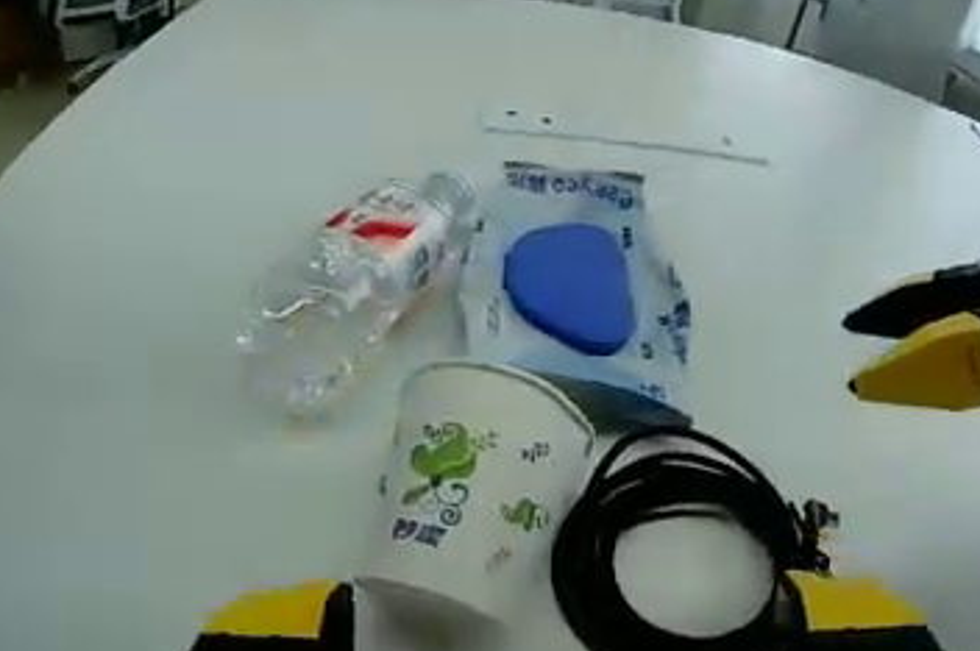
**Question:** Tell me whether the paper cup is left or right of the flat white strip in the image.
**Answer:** left

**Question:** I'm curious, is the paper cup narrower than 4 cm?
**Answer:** no

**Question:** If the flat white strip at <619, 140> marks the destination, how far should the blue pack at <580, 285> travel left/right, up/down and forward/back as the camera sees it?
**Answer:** right by 4 cm, up by 15 cm and forward by 19 cm

